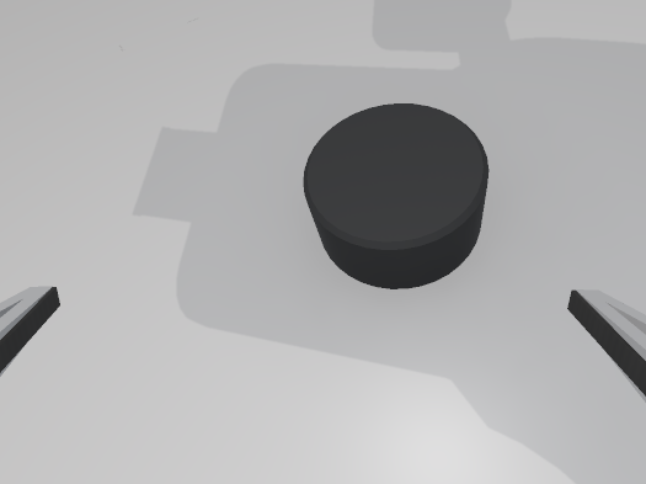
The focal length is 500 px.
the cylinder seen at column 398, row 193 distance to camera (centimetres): 12.3
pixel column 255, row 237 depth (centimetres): 15.5
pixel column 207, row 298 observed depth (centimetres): 14.7
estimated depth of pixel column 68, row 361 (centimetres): 14.5
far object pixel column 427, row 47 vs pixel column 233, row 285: pixel column 427, row 47
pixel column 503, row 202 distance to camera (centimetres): 14.5
